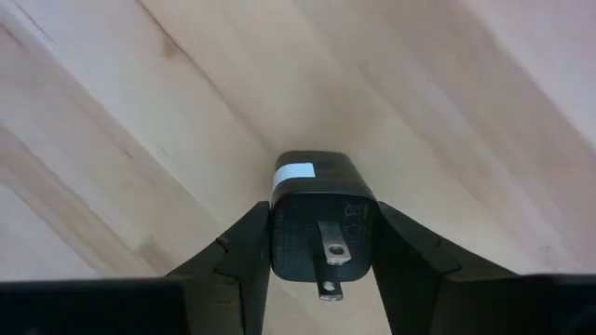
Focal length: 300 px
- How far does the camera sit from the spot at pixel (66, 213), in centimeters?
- 14.7cm
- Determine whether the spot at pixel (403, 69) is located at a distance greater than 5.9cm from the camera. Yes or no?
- Yes
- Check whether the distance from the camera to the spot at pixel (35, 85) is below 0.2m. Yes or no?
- Yes
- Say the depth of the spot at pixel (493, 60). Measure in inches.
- 4.5in
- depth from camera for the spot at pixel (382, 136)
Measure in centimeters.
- 12.3cm
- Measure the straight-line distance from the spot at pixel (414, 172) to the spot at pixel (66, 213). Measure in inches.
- 6.5in
